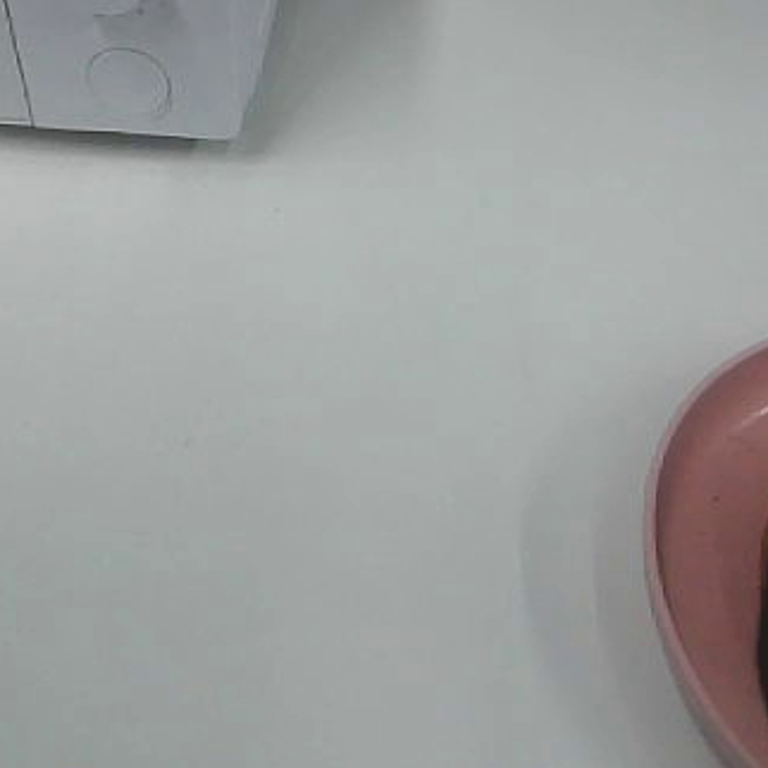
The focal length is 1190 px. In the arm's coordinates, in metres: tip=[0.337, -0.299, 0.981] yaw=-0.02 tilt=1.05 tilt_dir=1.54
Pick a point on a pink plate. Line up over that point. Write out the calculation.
Pink plate: pixel (709, 471)
Where the gripper would land: below the picture
Offset right in the picture ~ 0.130 m
Offset up in the picture ~ 0.150 m
Picture right, in the arm's axes = (cos(yaw), sin(yaw)) = (cos(-0.02), sin(-0.02)) = (1.000, -0.020)
Picture up, in the arm's axes = (-sin(yaw), cos(yaw)) = (0.020, 1.000)
Move = offset right * picture right + offset up * picture up = 0.130 * (1.000, -0.020) + 0.150 * (0.020, 1.000) = (0.133, 0.147) m
New position = tip + move = (0.337, -0.299) + (0.133, 0.147) = (0.470, -0.152) m
Length of the move = sqrt(0.133**2 + 0.147**2) = 0.198 m
Lined up before moving (within 0.02 m)? 0.198 >= 0.02, so no
